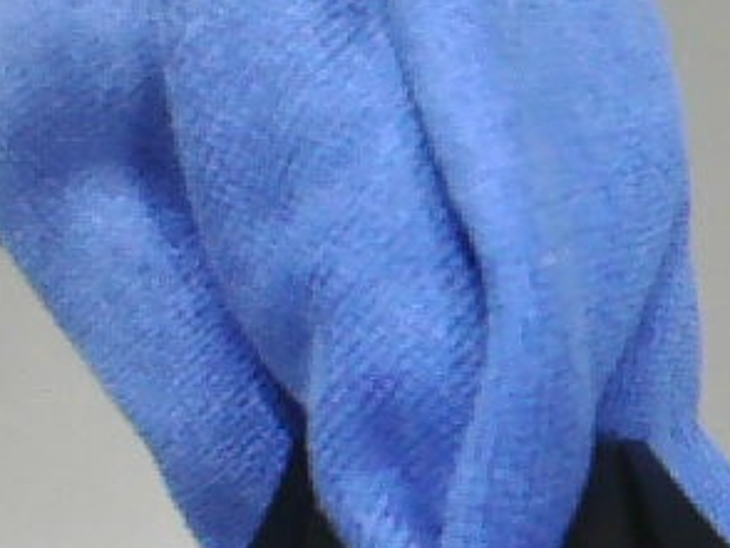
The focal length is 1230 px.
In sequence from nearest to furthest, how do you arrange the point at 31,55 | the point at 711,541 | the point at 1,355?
the point at 711,541 < the point at 31,55 < the point at 1,355

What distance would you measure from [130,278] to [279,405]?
0.059 feet

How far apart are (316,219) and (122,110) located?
2.4 centimetres

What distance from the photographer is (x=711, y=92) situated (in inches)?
50.30

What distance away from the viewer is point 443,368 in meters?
0.094

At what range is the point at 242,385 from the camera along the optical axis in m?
0.114

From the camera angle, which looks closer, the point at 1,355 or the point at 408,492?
the point at 408,492

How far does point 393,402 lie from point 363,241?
13 mm

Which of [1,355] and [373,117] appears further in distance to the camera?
[1,355]

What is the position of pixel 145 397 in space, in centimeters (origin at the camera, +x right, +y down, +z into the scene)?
(-2.0, 1.1, 11.7)

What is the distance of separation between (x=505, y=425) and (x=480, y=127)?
0.023 m

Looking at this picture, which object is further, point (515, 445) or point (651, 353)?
point (651, 353)

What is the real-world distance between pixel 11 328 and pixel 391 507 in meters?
1.154

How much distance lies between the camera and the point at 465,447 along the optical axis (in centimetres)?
9.1

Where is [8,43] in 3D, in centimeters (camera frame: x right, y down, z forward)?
(-3.1, -2.1, 11.1)

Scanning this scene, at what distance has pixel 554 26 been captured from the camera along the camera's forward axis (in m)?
0.106

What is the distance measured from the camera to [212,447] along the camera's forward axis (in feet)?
0.379

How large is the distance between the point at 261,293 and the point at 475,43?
0.090ft

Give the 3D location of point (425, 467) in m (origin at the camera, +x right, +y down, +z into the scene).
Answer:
(0.005, 0.014, 0.092)

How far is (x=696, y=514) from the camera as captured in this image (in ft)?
0.308

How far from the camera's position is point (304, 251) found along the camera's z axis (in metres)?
0.100

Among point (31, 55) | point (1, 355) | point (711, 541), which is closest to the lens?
point (711, 541)

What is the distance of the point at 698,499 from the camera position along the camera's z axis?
116mm
